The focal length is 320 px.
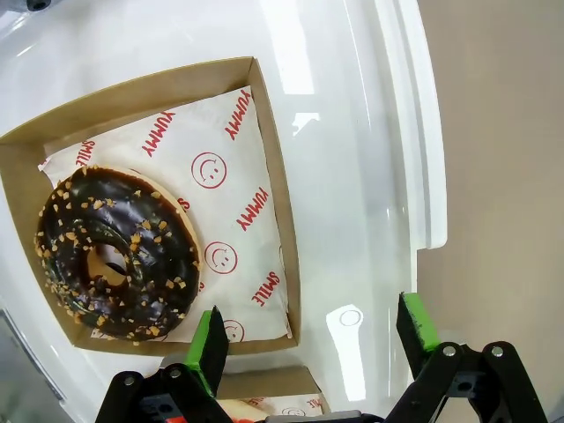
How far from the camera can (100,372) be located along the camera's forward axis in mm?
198

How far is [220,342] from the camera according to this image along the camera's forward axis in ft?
0.42

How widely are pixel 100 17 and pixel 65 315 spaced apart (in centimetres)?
16.4

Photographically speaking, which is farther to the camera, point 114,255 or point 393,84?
point 114,255

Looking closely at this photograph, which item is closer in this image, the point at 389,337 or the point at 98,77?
the point at 98,77

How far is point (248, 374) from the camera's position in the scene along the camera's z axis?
0.19 m

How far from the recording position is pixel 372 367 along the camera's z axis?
0.635ft

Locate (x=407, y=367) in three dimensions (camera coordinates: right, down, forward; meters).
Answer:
(0.083, 0.100, 0.183)

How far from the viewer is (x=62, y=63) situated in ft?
0.41

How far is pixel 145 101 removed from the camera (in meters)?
0.13

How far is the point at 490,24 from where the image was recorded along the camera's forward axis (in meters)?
0.13

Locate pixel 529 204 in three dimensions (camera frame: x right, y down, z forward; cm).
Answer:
(16.1, -0.7, 16.4)

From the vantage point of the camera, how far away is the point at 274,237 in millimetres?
159

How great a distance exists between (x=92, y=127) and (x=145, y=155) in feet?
0.11

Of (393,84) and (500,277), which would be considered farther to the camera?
(500,277)

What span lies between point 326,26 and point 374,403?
24.7 centimetres

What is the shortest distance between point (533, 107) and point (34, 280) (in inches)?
13.55

